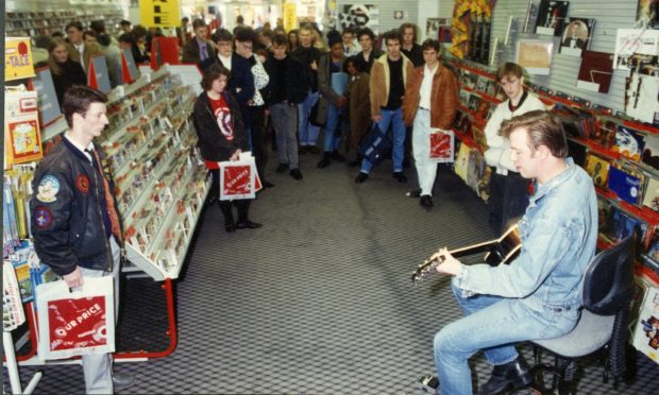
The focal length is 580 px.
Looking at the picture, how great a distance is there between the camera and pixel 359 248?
16.9 ft

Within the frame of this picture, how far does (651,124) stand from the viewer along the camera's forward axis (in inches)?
135

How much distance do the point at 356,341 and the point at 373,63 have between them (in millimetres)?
3948

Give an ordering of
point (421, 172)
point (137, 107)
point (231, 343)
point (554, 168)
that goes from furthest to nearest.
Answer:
point (421, 172)
point (137, 107)
point (231, 343)
point (554, 168)

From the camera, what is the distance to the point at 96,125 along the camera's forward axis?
2846mm

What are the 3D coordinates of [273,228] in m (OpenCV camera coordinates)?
(-0.54, 0.30, 5.61)

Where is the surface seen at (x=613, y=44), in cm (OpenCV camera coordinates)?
(193, -104, 396)

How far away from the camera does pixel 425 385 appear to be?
3.16 metres

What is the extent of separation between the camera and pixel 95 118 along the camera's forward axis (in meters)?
2.82

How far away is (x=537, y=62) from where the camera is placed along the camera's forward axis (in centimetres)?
496

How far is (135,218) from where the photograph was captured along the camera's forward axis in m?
3.94

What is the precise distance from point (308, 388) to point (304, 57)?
5450 mm

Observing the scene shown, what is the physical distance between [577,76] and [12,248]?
3.92 m

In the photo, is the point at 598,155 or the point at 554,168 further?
the point at 598,155

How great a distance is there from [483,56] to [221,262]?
380 centimetres

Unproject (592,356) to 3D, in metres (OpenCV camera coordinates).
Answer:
(1.15, 0.69, 2.54)

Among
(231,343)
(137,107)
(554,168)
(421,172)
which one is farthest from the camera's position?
(421,172)

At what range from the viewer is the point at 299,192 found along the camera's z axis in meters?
6.71

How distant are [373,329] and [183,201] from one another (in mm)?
2112

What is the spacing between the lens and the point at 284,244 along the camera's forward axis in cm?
523

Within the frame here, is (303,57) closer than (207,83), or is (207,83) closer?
(207,83)

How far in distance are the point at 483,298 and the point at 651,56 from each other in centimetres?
183

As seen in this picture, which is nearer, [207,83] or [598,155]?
[598,155]
